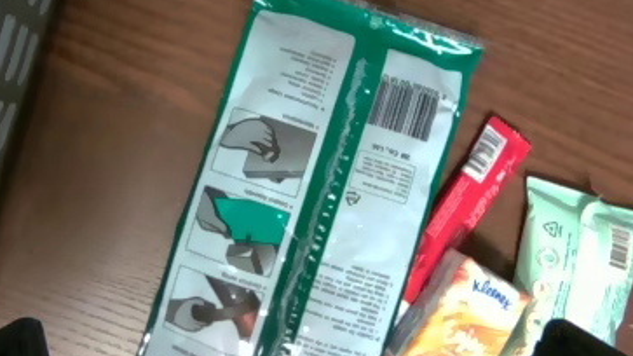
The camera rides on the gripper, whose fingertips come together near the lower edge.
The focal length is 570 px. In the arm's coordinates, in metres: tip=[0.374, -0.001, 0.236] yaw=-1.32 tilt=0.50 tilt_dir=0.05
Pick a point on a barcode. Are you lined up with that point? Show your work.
Barcode: at (412, 105)
Spot straight below the gripper: (242, 221)
Gap right in the image ≈ 0.097 m
Gap up in the image ≈ 0.067 m
Image right, in the arm's axes = (cos(yaw), sin(yaw)) = (cos(-1.32), sin(-1.32)) = (0.248, -0.969)
Image up, in the arm's axes = (-sin(yaw), cos(yaw)) = (0.969, 0.248)
Move = gap right × image right + gap up × image up = 0.097 × (0.248, -0.969) + 0.067 × (0.969, 0.248) = (0.089, -0.077) m
Goal = tip + move = (0.374, -0.001) + (0.089, -0.077) = (0.463, -0.078) m
Length of the move = √(0.089² + (-0.077)²) = 0.118 m
Lined up (within 0.02 m)? 0.118 ≥ 0.02, so no
